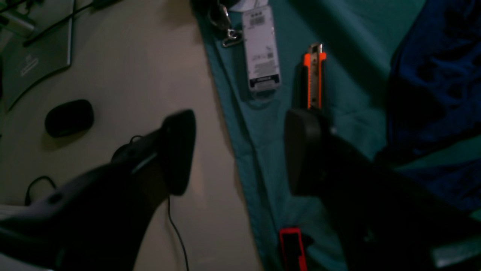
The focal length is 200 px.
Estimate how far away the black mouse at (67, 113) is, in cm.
41.9
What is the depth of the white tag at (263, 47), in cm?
31.0
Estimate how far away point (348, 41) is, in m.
0.284
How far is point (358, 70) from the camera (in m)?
0.278
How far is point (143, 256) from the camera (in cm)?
36.0
